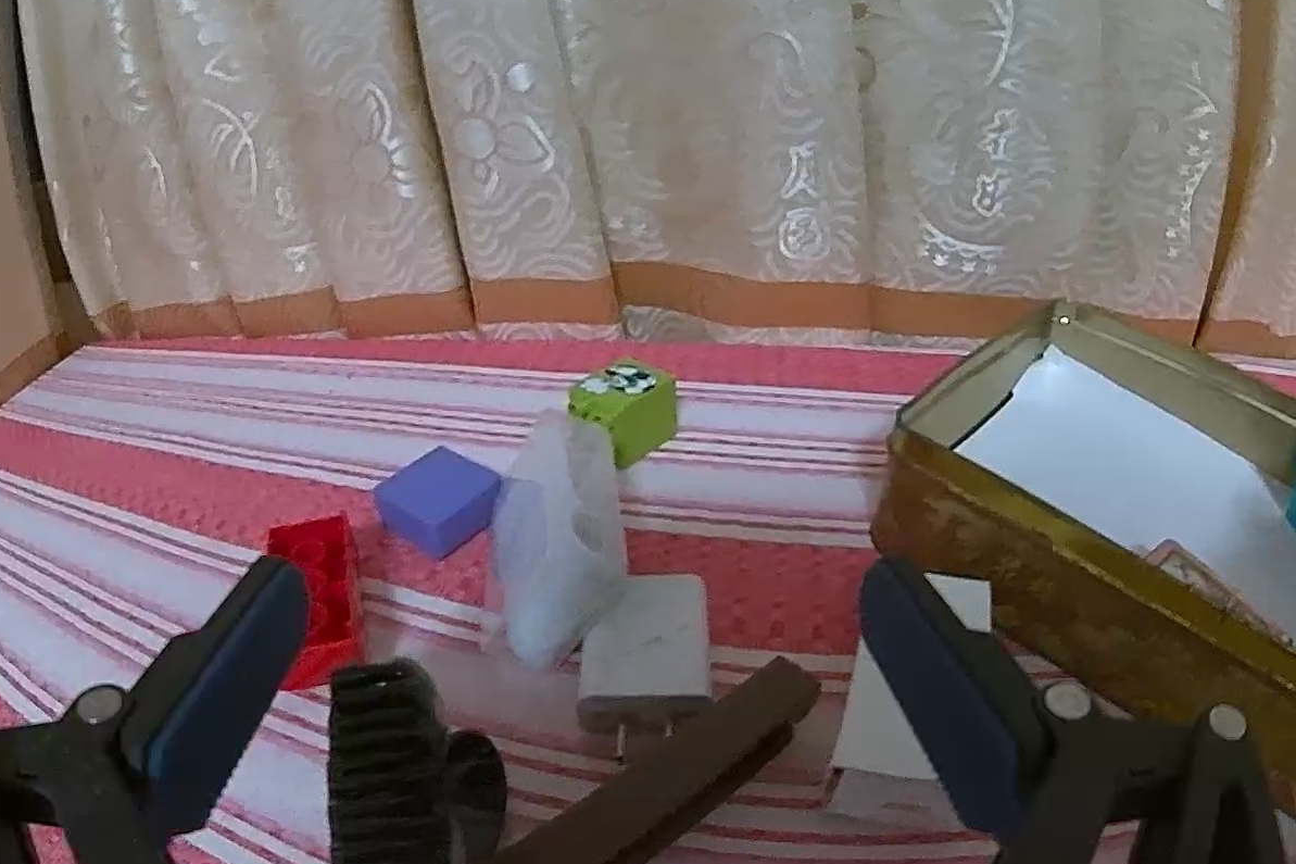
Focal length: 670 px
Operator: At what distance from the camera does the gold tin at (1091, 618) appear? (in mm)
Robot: ~149 millimeters
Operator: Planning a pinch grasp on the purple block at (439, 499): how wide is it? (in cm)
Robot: ~5 centimeters
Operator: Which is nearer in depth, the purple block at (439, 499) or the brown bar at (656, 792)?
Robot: the brown bar
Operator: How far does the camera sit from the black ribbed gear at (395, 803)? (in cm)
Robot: ~12 centimeters
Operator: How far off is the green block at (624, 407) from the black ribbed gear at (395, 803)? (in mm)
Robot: ~192 millimeters
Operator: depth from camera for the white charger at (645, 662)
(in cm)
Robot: ~17 centimeters
